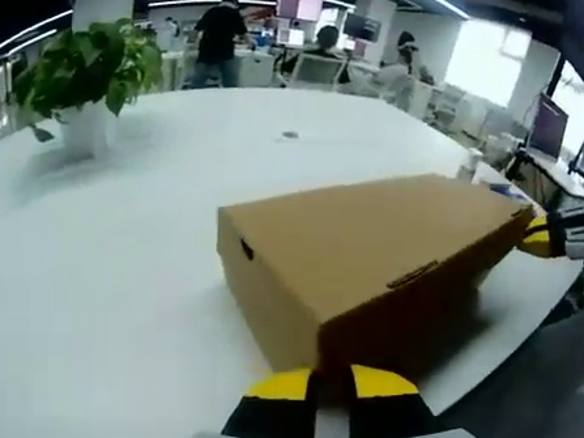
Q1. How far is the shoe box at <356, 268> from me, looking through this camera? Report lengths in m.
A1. 0.13

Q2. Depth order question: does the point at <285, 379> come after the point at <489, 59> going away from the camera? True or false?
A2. false

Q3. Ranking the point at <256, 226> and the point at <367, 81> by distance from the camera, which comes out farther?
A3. point at <367, 81>

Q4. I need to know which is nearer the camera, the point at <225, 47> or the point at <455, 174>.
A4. point at <455, 174>

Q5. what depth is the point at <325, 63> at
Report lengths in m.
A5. 2.18

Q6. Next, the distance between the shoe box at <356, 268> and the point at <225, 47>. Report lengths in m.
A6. 2.96

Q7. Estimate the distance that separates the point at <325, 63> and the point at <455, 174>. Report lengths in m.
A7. 2.02

